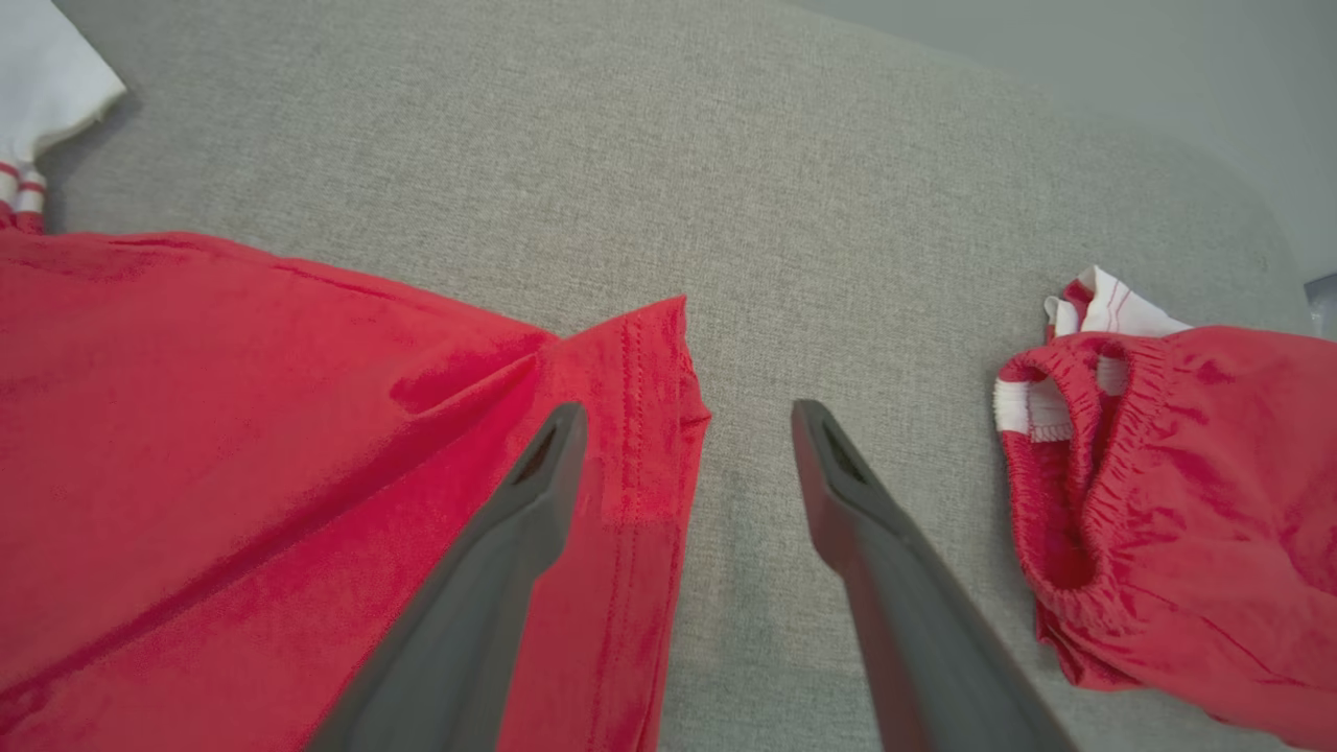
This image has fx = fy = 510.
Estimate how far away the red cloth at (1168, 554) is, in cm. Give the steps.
Actual size ≈ 12.6 cm
Endpoints: (1168, 336), (1168, 691)
Size in pixels = 691 − 336 = 355 px
Distance from the camera = focal length × actual size / size in pixels = 510 × 12.6 / 355 = 18.1 cm
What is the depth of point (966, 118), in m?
0.261
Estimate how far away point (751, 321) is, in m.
0.200
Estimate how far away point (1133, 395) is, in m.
0.180
